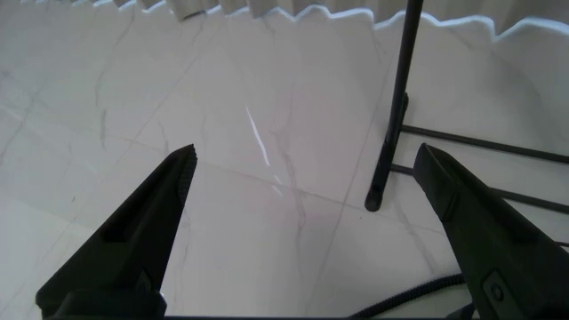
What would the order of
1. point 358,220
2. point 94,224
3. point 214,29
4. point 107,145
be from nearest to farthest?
1. point 358,220
2. point 94,224
3. point 107,145
4. point 214,29

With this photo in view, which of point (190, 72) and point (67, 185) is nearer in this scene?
point (67, 185)

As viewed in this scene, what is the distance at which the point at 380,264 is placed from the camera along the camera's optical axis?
688 millimetres

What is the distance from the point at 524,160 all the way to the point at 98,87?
5.036 ft

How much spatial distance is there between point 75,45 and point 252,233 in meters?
1.387

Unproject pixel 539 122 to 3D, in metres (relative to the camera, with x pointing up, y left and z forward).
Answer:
(0.111, -0.712, 0.793)

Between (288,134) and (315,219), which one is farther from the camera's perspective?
(288,134)

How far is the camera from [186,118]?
1042 mm

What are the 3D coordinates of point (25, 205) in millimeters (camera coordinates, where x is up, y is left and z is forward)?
(-149, 877, 967)

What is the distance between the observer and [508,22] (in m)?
0.949

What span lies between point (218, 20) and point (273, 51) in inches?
14.58

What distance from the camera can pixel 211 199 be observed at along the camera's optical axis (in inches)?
33.87

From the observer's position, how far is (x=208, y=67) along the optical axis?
3.811 ft

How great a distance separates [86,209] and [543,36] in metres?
1.586

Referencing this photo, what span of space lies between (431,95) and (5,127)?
1.657 meters

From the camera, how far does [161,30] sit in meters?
1.352

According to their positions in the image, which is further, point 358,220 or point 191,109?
point 191,109

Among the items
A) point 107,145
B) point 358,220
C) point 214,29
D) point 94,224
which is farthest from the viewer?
point 214,29

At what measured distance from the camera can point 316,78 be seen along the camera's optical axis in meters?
1.026

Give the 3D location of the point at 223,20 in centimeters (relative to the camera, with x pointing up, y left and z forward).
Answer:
(64.8, 27.1, 130.5)

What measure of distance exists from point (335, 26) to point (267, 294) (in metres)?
1.003

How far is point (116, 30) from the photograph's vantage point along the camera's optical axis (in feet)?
4.664

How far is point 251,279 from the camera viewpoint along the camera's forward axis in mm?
726
